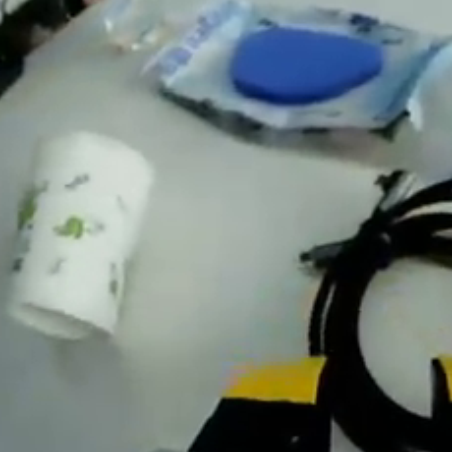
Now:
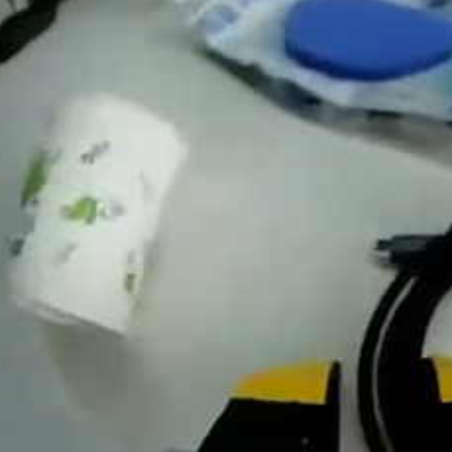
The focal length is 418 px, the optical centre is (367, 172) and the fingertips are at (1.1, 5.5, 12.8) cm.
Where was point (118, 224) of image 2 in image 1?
[101, 239]
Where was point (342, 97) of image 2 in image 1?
[282, 120]
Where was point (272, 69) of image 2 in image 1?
[221, 103]
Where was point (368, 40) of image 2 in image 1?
[303, 68]
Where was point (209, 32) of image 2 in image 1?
[164, 74]
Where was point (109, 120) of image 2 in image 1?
[87, 153]
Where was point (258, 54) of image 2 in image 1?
[208, 90]
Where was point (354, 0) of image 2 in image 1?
[291, 34]
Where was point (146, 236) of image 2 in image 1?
[125, 249]
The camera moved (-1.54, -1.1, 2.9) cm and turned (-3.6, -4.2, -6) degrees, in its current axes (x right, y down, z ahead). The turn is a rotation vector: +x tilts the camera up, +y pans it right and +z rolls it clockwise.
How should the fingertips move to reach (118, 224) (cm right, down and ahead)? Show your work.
Same point in image 1: (101, 239)
Lens distortion: significant, but it mostly cancels in the depth
Corrected for the turn = (101, 239) rotated by (3.6, 4.2, 6) degrees = (140, 185)
Parallax in y = 185 - 224 = -39 px
Pixels from centre = 185 - 172 = 13 px
Depth = (focal length × move down - pixels from centre × move ahead) / parallax = (418 × (-1.1) - 13 × 2.9) / (-39) = (-459.8 - 37.7) / (-39) = -497.5 / (-39) = 12.8 cm
Right of the camera ≈ -8.8 cm
Down from the camera ≈ 1.8 cm
Offset = (right, down, depth) - fingertips = (-8.8, 1.8, 12.8) - (1.1, 5.5, 12.8) = (-9.9, -3.7, 0.0) cm
Between the fingers? no
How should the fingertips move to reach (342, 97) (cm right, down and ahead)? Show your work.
Same point in image 1: (282, 120)
Lens distortion: too large to triangulate
Estimated depth ≈ 19.6 cm
Right of the camera = (x - centre x) × depth / focal length = (342 - 367) × 19.6 / 418 = -1.2 cm
Down from the camera = (y - centre y) × depth / focal length = (97 - 172) × 19.6 / 418 = -3.5 cm
Offset = (right, down, depth) - fingertips = (-1.2, -3.5, 19.6) - (1.1, 5.5, 12.8) = (-2.3, -9.0, 6.8) cm
Between the fingers? no
